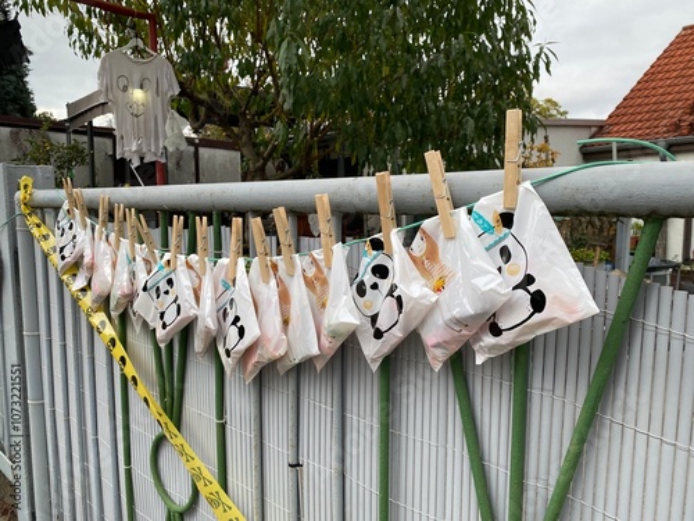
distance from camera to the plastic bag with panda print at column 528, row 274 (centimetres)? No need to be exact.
61
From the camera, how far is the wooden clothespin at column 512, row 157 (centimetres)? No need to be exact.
62
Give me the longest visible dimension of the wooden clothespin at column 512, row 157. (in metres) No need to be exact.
0.07
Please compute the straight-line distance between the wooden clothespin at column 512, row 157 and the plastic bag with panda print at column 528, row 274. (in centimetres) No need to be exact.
9
